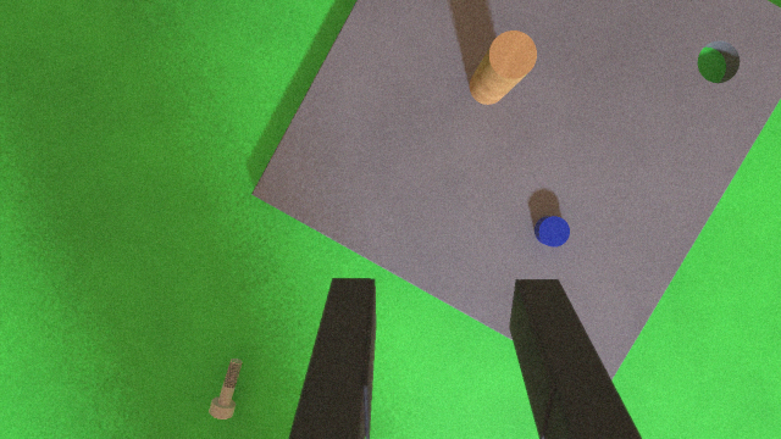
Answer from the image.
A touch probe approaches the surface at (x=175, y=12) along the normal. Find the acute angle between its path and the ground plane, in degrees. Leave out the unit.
90
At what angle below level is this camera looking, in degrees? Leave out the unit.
87
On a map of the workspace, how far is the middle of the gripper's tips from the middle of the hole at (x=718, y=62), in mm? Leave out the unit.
131
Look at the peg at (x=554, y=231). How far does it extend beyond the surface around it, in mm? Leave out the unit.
7
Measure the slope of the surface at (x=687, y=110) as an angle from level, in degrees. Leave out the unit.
0
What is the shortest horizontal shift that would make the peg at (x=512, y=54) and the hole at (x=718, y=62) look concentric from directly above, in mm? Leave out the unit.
86
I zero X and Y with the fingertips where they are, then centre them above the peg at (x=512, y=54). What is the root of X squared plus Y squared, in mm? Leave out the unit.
69
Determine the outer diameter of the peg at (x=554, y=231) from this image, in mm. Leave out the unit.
11
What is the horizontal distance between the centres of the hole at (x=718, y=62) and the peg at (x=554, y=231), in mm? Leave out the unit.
88
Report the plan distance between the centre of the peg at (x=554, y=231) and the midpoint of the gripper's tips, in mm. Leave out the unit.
48
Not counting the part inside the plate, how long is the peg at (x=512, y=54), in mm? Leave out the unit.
44
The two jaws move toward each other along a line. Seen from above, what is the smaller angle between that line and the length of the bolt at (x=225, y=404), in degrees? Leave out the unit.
73
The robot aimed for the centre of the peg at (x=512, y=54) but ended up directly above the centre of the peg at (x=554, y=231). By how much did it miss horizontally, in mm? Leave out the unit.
59
